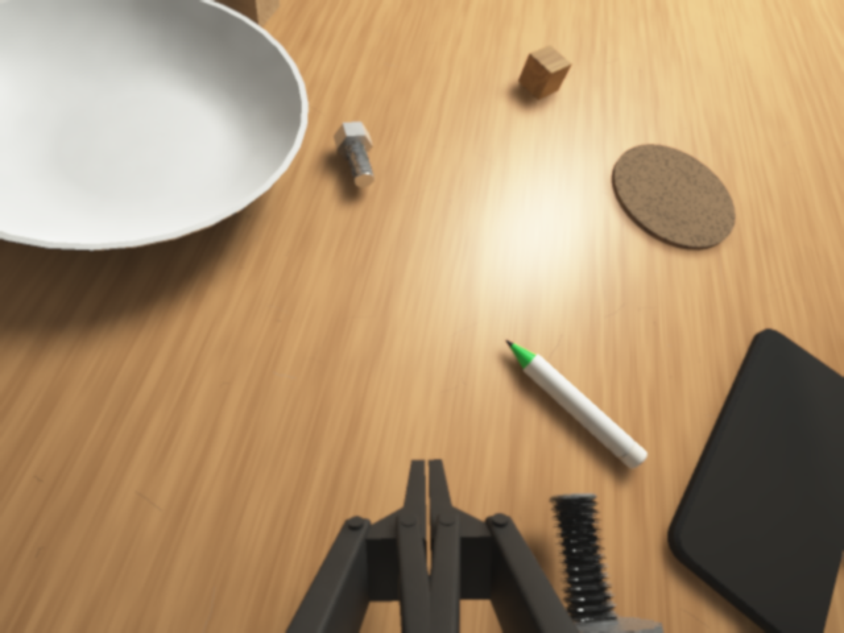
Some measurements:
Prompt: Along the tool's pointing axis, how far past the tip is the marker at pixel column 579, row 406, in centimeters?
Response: About 6 cm.

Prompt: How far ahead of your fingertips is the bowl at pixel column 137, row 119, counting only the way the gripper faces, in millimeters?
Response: About 132 mm.

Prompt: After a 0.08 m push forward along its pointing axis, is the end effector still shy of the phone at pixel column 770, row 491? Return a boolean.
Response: False

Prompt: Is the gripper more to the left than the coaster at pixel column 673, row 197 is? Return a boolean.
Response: True

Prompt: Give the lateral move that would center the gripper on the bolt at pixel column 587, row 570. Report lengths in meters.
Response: Right: 0.06 m.

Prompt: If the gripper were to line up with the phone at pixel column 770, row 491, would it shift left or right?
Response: Right.

